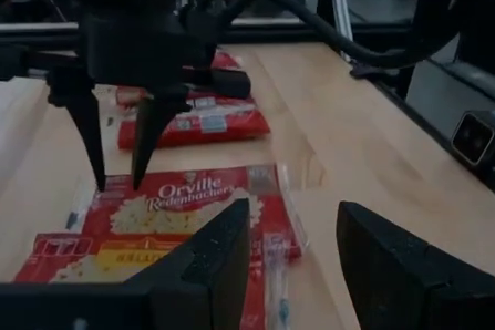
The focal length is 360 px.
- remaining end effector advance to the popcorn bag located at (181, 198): 0.17 m.
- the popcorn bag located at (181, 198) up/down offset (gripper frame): Down by 0.08 m.
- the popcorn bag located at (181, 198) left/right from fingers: Left by 0.08 m.
